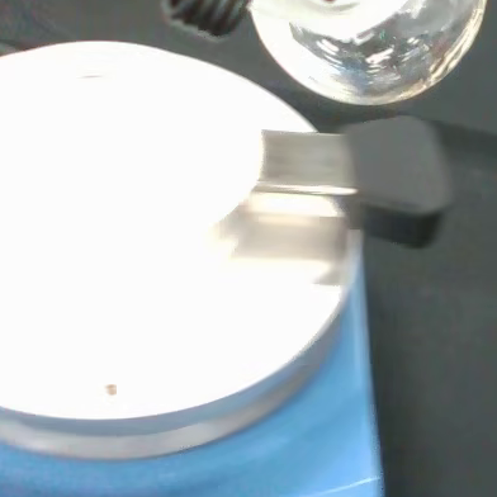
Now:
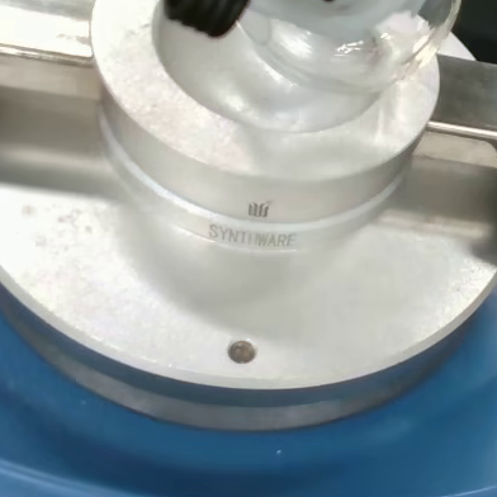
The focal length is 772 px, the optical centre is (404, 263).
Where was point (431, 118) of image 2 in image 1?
[259, 181]
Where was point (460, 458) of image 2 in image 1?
[327, 462]
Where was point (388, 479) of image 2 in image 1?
[263, 487]
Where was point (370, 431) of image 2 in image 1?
[246, 449]
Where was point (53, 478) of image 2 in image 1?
out of view
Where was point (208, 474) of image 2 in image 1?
out of view
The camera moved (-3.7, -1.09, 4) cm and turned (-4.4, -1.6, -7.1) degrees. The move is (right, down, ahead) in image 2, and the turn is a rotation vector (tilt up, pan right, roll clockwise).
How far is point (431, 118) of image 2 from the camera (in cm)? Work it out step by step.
Same point in image 1: (259, 181)
Lens distortion: small
Without the rotation = (259, 181) rotated by (4.4, 1.6, 7.1) degrees = (295, 105)
Parallax in x = 295 - 431 = -136 px
Pixels from centre = 295 - 404 = -109 px
Depth = (focal length * move right - pixels from centre * move ahead) / parallax = (772 * (-3.7) - (-109) * 4) / (-136) = (-2856.4 - (-436)) / (-136) = -2420.4 / (-136) = 17.8 cm
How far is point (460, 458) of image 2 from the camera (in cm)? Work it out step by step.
Same point in image 1: (327, 462)
Lens distortion: small
Without the rotation = (327, 462) rotated by (4.4, 1.6, 7.1) degrees = (330, 390)
Parallax in x = 330 - 460 = -130 px
Pixels from centre = 330 - 404 = -74 px
Depth = (focal length * move right - pixels from centre * move ahead) / parallax = (772 * (-3.7) - (-74) * 4) / (-130) = (-2856.4 - (-296)) / (-130) = -2560.4 / (-130) = 19.7 cm
